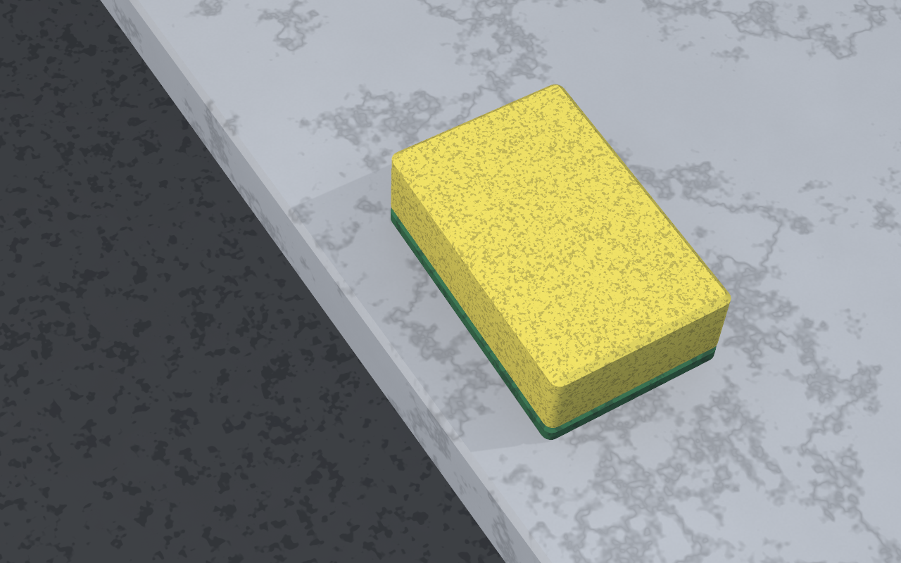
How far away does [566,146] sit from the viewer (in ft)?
1.77

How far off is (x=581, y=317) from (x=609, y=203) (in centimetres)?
4.2

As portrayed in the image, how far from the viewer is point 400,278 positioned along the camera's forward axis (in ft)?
1.81

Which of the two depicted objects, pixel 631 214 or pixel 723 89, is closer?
pixel 631 214

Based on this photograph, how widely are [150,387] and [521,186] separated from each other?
969 mm

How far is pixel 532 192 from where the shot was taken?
53.0 cm

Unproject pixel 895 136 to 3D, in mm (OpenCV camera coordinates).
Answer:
(147, -48, 591)

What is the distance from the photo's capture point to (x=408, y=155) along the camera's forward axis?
1.759 feet

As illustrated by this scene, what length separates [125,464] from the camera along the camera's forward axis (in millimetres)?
1415

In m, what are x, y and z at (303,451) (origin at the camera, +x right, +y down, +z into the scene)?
(-0.117, 0.136, 1.428)

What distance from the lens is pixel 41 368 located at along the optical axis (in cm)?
146.2

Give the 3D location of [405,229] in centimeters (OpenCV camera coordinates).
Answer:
(-1.4, -1.6, 55.4)

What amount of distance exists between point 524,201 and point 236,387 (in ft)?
3.14

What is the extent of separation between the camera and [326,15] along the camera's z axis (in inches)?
24.07

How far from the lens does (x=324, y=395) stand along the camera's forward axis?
1458 millimetres

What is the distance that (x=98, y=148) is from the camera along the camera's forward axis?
1593 millimetres

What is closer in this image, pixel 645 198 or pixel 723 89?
pixel 645 198

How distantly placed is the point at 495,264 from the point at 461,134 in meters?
0.05

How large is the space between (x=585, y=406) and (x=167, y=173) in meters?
1.11

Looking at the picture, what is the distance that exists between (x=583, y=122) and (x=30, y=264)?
41.42 inches
